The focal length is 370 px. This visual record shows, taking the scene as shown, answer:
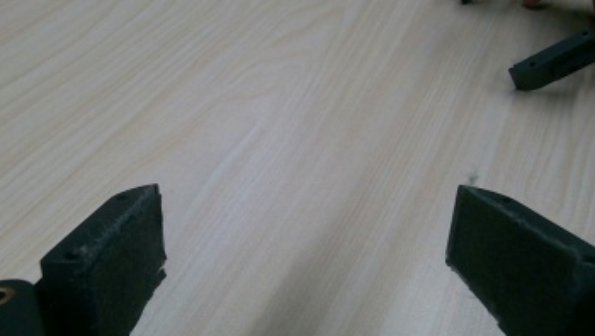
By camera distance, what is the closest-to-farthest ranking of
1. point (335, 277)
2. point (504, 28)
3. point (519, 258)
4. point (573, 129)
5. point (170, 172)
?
point (519, 258)
point (335, 277)
point (170, 172)
point (573, 129)
point (504, 28)

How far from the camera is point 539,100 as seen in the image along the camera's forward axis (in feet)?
0.80

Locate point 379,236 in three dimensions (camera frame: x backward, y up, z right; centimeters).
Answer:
(-17.9, -3.3, 3.9)

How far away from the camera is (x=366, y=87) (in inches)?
9.25

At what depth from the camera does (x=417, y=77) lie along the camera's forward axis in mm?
245

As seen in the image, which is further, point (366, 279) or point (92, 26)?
point (92, 26)

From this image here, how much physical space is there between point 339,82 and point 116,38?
14.9cm

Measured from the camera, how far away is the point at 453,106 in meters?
0.23

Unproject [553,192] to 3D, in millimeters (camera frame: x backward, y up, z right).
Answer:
(-204, -13, 136)

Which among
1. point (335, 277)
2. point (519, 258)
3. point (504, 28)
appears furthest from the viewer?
point (504, 28)

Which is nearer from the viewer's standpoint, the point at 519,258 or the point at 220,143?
the point at 519,258

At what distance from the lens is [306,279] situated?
0.538 ft

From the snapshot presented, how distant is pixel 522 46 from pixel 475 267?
24.3 cm

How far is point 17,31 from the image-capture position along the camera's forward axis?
9.27 inches

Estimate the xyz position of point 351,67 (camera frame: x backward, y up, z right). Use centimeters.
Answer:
(-24.4, 6.5, 3.4)

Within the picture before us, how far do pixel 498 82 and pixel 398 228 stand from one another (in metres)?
0.14

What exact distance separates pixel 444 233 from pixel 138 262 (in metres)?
0.15

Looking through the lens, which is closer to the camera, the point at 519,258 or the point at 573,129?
the point at 519,258

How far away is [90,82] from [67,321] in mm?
193

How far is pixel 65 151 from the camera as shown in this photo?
0.19m

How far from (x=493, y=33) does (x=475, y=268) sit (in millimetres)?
247

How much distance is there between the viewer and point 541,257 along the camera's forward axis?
7.2 cm

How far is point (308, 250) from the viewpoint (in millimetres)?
172
